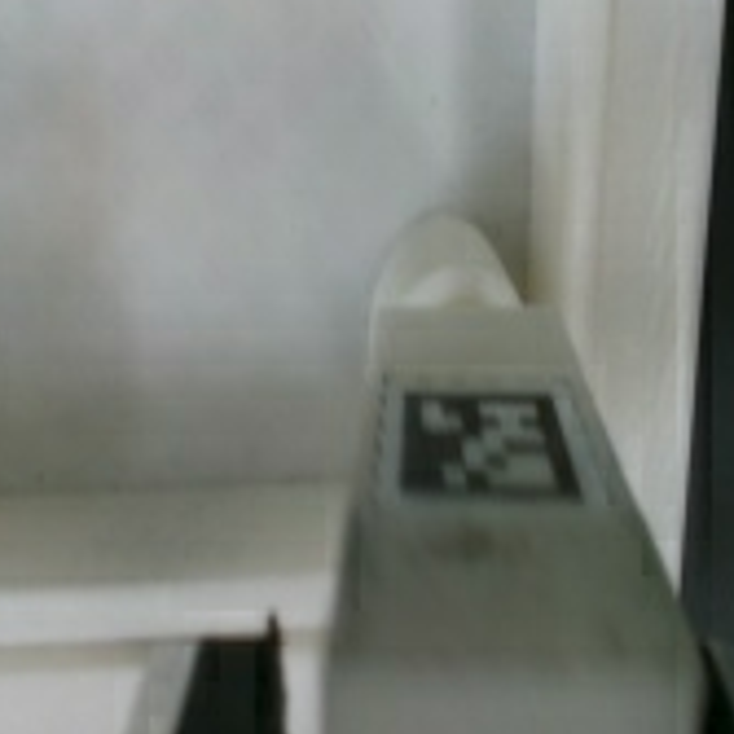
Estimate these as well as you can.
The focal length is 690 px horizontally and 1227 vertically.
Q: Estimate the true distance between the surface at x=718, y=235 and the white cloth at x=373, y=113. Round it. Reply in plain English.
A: There isn't a white cloth in this view.
Q: Say the depth of the surface at x=182, y=538. A rough figure will do. Reply in plain English.
A: The depth is 151 mm.
